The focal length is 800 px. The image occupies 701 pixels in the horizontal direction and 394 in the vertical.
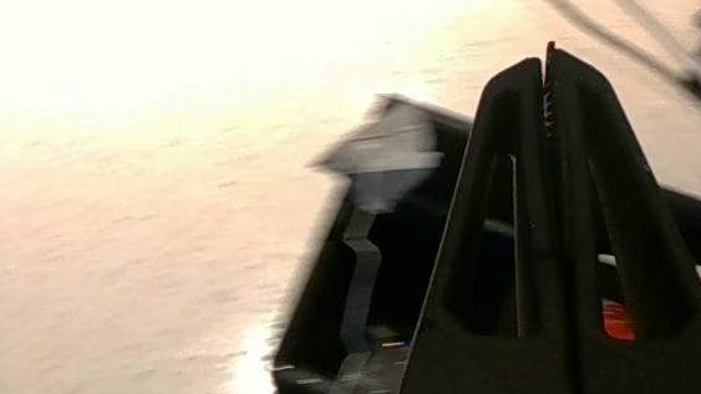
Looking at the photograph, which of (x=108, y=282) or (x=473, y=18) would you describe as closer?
(x=108, y=282)

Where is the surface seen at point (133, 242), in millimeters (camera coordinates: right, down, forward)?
(-103, 21, 416)

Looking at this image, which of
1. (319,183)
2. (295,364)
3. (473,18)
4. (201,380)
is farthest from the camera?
(473,18)

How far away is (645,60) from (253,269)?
25.9 centimetres

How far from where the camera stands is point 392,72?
46.4 cm

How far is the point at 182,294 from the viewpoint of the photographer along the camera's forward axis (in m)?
0.40

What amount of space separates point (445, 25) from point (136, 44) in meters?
0.18

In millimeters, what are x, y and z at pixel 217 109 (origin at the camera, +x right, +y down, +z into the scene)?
(-71, -49, 456)

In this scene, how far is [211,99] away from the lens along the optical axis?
0.46 m

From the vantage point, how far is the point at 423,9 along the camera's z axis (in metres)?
0.49

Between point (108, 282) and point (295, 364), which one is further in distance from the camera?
point (108, 282)

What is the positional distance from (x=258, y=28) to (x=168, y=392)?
216 mm

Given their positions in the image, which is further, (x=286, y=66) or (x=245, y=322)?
(x=286, y=66)

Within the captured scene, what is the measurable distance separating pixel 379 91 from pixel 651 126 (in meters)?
0.16

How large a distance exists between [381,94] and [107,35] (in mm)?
165

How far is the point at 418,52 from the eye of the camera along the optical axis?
0.47 meters

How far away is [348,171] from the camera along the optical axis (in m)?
0.32

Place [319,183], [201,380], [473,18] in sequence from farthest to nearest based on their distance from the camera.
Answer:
[473,18], [319,183], [201,380]

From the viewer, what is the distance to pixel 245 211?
42.2cm

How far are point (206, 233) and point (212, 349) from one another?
0.197 ft

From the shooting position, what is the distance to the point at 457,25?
48.0cm

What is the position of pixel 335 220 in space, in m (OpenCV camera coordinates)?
(-0.005, 0.008, 0.325)

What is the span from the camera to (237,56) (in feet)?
1.56
